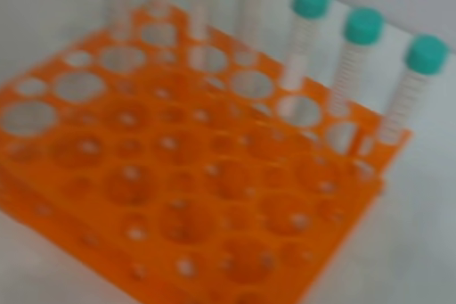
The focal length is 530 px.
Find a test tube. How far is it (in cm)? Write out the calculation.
Pixel: (427, 53)
Opposite edges: (385, 143), (435, 37)
Size in pixels = √((435 − 385)² + (143 − 37)²) = 117 px
Real size ≈ 6.1 cm
Depth = focal length × real size ÷ size in pixels = 530 × 6.1 ÷ 117 = 27.6 cm
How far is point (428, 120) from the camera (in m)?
0.414
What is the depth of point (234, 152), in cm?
29.1
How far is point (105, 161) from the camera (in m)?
0.277
